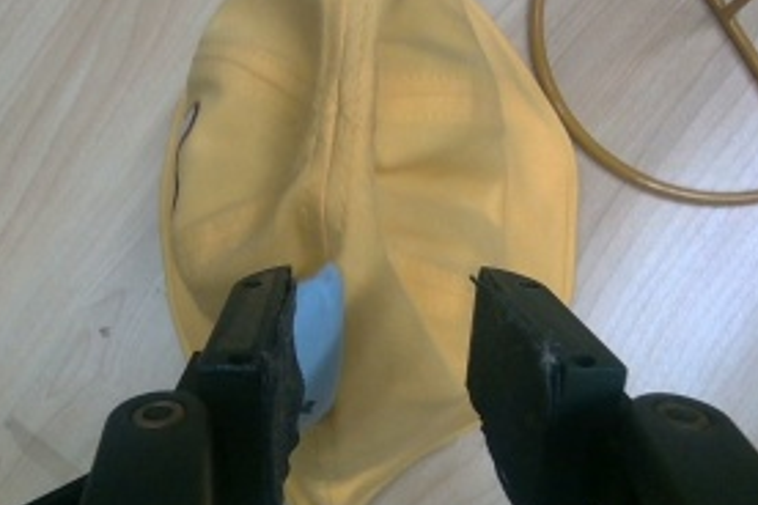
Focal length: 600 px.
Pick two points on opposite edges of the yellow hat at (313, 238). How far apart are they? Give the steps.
True size ≈ 18.5 cm
Edge pixels: (178, 326), (540, 91)
Apparent size = √((540 − 178)² + (326 − 91)²) = 432 px
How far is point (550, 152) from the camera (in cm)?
24.6
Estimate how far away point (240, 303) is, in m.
0.096
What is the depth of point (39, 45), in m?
0.287
